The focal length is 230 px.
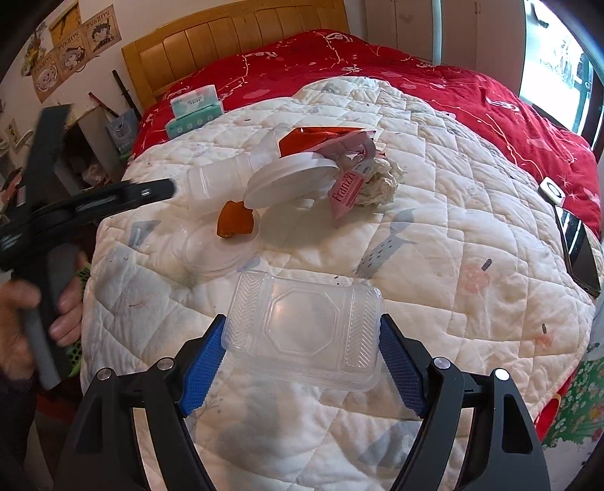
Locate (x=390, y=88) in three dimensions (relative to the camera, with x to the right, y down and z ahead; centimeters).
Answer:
(24.9, -47.3, 49.0)

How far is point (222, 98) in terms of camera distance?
63.8cm

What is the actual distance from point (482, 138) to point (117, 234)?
0.66m

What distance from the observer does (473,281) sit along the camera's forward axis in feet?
0.46

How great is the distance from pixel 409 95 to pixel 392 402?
65.6 centimetres

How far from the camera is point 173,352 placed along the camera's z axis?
14.9 centimetres

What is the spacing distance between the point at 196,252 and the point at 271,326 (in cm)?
13.7

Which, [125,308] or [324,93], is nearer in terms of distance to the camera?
[125,308]

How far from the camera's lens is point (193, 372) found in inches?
2.65

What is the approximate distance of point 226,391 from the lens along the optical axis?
13.1 centimetres

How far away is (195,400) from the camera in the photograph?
6.3cm

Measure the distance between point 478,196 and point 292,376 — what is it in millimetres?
281

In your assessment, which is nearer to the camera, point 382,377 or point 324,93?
point 382,377

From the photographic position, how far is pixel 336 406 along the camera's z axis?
12.5cm

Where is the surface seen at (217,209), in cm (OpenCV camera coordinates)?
(-9.6, -5.4, 24.9)

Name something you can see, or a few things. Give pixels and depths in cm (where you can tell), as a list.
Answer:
- clear plastic tray (304, 332)
- white quilt (453, 234): 16.9 cm

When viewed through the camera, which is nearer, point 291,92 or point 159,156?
point 159,156

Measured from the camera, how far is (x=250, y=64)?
96.4cm
